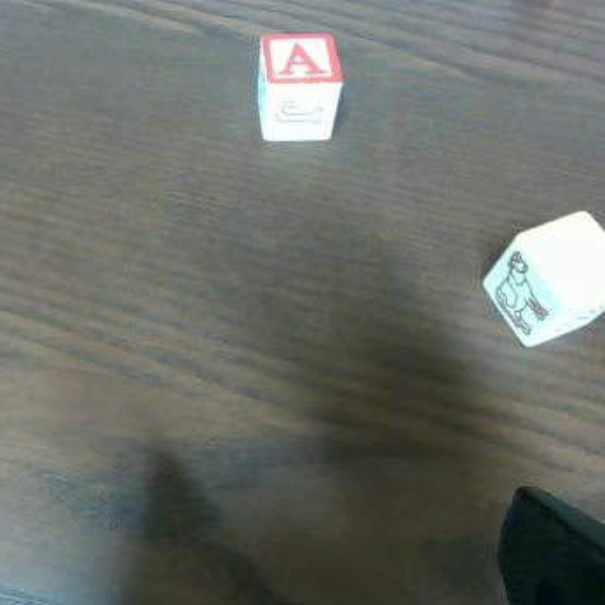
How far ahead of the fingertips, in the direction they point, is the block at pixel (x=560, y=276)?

around 9.5 centimeters

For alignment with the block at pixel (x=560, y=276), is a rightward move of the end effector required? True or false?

true

